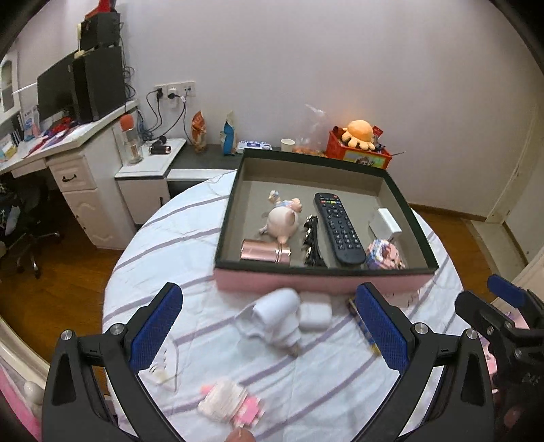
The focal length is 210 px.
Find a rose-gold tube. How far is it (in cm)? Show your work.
Pixel: (265, 253)
Endpoints: (241, 248), (290, 254)
Size in the image = √((290 − 241)² + (254 − 248)²) = 49 px
Actual size ≈ 5.2 cm
Distance from the camera = focal length × actual size / size in the image = 210 × 5.2 / 49 = 22.3 cm
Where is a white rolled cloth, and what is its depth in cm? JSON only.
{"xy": [279, 316], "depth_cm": 17.3}
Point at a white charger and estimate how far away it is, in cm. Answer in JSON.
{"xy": [386, 221], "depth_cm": 27.9}
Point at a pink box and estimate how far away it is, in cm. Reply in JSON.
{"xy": [320, 282], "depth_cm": 21.0}
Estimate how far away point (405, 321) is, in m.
0.068
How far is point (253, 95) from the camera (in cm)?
96.1
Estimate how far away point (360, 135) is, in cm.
93.3
